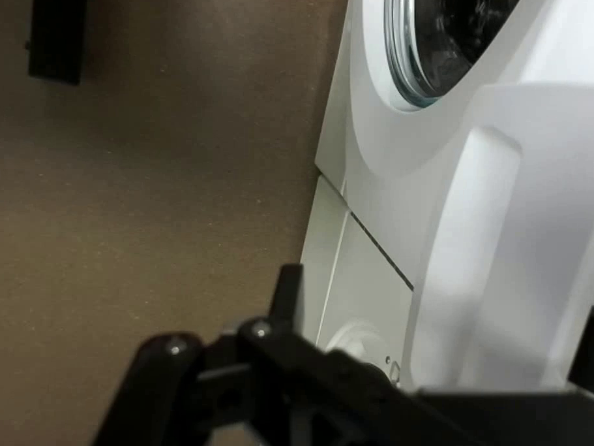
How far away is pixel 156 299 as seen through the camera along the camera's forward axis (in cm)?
84.7

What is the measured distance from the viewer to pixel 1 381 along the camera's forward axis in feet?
2.815

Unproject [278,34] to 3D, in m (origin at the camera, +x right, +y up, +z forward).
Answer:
(-0.028, 0.289, 0.744)

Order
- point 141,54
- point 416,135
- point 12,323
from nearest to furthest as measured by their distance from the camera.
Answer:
point 416,135
point 141,54
point 12,323

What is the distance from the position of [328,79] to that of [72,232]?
47.4 centimetres

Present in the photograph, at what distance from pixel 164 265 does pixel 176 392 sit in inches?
30.05

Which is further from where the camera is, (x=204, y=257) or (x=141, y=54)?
(x=204, y=257)

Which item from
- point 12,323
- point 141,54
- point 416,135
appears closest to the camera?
point 416,135

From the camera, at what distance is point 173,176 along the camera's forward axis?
789 millimetres

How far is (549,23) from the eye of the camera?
215mm

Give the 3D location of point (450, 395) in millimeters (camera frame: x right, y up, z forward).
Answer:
(31, -34, 93)

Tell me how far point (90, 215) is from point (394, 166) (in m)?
0.585

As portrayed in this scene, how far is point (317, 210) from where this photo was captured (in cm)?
76.5

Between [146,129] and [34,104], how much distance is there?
0.503 feet

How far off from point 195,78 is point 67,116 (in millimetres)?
195

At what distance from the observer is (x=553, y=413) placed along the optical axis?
85 millimetres

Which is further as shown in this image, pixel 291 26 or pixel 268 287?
pixel 268 287

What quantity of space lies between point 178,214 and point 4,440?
51.6cm

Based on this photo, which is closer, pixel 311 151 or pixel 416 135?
pixel 416 135

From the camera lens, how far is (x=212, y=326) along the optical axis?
0.875 m

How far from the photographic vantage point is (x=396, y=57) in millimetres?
441

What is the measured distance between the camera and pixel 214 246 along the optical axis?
83.1cm

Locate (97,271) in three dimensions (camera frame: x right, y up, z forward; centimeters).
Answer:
(-32.5, -8.1, 82.1)
